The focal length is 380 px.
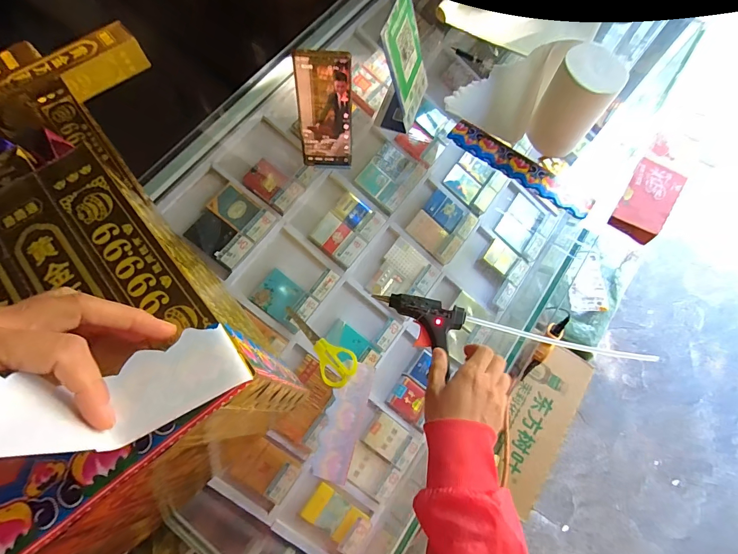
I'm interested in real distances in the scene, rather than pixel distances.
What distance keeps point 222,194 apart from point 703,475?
61.35 inches

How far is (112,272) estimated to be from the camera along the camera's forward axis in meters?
0.259

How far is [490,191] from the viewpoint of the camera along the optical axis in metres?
0.736

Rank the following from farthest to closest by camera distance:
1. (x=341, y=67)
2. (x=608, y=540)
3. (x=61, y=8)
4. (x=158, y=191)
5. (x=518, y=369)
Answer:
(x=61, y=8) > (x=608, y=540) > (x=518, y=369) > (x=158, y=191) > (x=341, y=67)

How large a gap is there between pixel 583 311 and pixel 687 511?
91.1 cm

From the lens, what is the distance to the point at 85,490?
0.212 meters

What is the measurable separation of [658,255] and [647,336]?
0.356 metres

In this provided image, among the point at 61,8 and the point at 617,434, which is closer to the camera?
the point at 617,434

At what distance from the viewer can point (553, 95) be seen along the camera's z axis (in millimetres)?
524

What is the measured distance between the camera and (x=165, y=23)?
1.306 metres

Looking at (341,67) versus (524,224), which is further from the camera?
(524,224)

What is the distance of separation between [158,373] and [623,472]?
4.695ft

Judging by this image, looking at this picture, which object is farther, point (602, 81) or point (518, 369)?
point (518, 369)

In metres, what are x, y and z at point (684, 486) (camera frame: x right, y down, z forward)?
(0.962, 0.638, 1.150)

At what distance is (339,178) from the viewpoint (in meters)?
0.668

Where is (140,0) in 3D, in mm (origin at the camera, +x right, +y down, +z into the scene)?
(-761, -921, 1258)

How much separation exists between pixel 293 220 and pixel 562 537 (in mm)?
1226

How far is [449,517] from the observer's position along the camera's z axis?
316 mm

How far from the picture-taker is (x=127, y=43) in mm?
467

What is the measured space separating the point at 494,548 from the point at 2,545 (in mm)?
325

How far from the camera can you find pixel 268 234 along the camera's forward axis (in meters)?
0.617

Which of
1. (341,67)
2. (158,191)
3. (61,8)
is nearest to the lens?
(341,67)

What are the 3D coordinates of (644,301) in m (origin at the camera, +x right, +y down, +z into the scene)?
(0.992, 0.089, 1.357)
